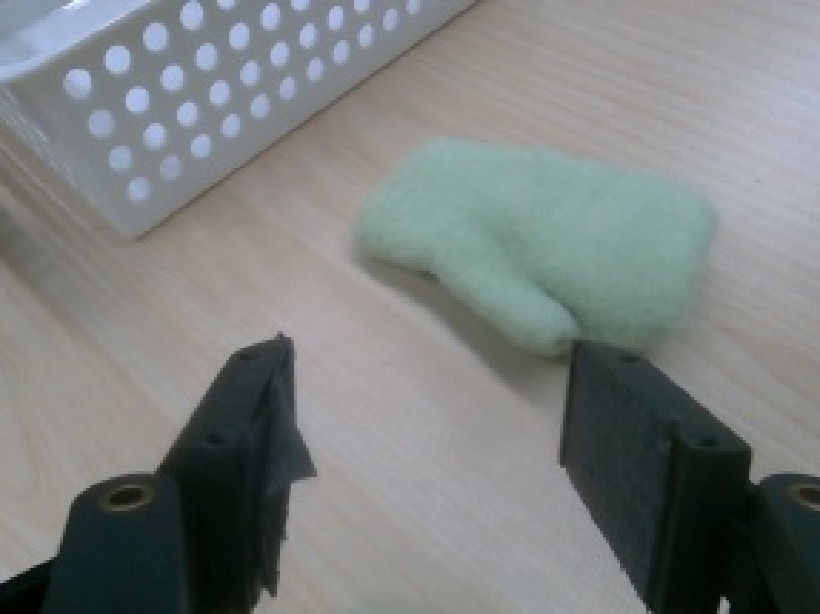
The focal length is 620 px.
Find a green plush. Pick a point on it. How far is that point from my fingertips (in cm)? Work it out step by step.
Where the fingertips would meet: pixel (422, 378), depth ~ 11.2 cm
Green plush: pixel (561, 238), depth ~ 20.6 cm
Forward = object depth - fingertip depth = 20.6 - 11.2 = 9.4 cm
Right of the fingertips ~ 5.4 cm
Down from the fingertips ~ -4.1 cm
Straight-line distance = sqrt(forward**2 + right**2 + down**2) = sqrt(9.4**2 + 5.4**2 + (-4.1)**2) = 11.6 cm
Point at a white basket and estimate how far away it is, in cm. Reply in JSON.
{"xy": [150, 89], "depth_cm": 21.1}
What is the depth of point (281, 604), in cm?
17.2
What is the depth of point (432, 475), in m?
0.19
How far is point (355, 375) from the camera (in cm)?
20.7
